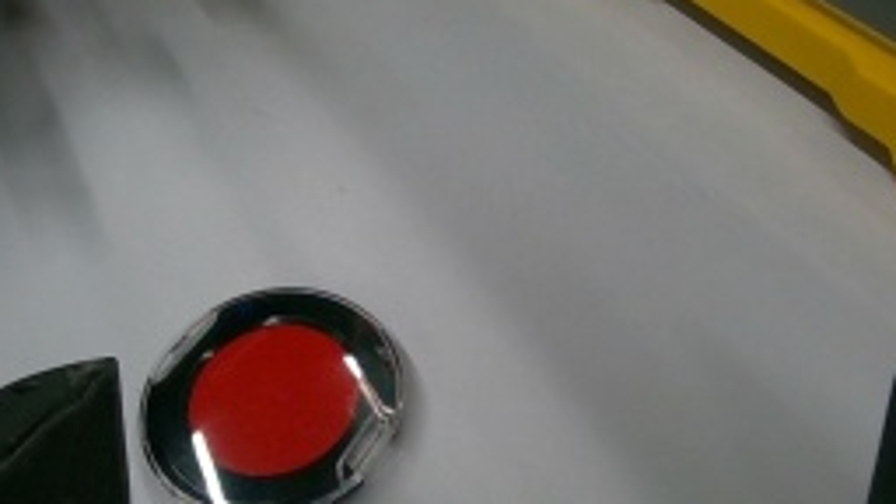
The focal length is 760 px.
breadth of the compact = 60 mm
